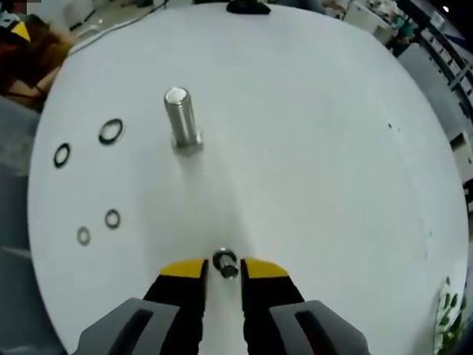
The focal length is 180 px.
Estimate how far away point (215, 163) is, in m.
0.171
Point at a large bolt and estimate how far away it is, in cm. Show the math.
Position in the image: (181, 119)
Endpoints: (169, 120), (193, 115)
Apparent size = √((193 - 169)² + (120 - 115)²) = 25 px
Actual size ≈ 1.9 cm
Distance from the camera = focal length · actual size / apparent size = 180 · 1.9 / 25 = 13.7 cm
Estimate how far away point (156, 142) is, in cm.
17.7
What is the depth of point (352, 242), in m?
0.147
